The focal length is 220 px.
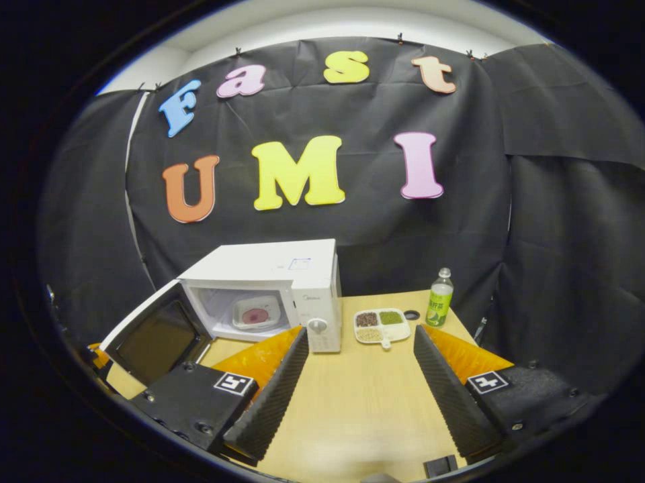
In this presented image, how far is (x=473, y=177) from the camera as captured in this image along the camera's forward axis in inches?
25.63

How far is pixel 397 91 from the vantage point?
0.591 m

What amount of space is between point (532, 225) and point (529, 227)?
0.021 meters

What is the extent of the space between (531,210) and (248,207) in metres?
1.133

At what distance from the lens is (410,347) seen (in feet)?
1.469

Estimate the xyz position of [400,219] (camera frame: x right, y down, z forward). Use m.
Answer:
(0.281, -0.092, 0.739)

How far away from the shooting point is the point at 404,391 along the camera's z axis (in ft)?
1.047

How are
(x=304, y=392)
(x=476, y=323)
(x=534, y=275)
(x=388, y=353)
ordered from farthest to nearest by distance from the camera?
1. (x=476, y=323)
2. (x=534, y=275)
3. (x=388, y=353)
4. (x=304, y=392)

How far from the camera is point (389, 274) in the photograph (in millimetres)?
810

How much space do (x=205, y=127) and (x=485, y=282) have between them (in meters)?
1.500

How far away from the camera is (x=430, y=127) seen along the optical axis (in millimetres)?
618

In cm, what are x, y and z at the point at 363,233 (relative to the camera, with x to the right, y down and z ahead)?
(14.8, -3.2, 77.2)

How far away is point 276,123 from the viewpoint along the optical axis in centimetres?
69.3

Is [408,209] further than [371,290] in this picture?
No

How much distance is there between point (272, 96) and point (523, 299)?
4.724 feet

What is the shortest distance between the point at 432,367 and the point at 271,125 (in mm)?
883

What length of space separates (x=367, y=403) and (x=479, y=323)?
0.964 m

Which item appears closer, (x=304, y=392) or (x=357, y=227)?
(x=304, y=392)

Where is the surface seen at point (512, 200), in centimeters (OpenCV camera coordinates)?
(80.0, -21.5, 63.3)

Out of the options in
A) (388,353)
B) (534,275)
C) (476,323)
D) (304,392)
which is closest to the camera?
(304,392)

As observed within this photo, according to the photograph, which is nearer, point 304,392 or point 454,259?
point 304,392

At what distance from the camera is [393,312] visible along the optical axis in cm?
59.6

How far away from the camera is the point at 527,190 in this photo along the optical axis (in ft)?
1.753
